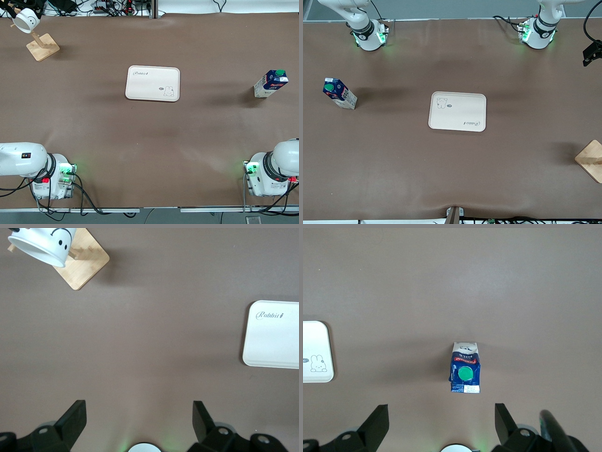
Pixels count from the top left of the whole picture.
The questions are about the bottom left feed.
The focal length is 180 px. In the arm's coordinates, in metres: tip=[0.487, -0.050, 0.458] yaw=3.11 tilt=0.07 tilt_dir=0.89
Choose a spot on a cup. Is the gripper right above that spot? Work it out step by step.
Cup: at (44, 244)
Spot straight below the gripper: (154, 340)
Gap right in the picture ≈ -0.178 m
Gap up in the picture ≈ 0.210 m
Picture right, in the arm's axes = (cos(yaw), sin(yaw)) = (cos(3.11), sin(3.11)) = (-1.000, 0.032)
Picture up, in the arm's axes = (-sin(yaw), cos(yaw)) = (-0.032, -1.000)
Move = gap right × picture right + gap up × picture up = -0.178 × (-1.000, 0.032) + 0.210 × (-0.032, -1.000) = (0.171, -0.216) m
New position = tip + move = (0.487, -0.050) + (0.171, -0.216) = (0.658, -0.266) m
Length of the move = √(0.171² + (-0.216)²) = 0.275 m
Lined up (within 0.02 m)? 0.275 ≥ 0.02, so no
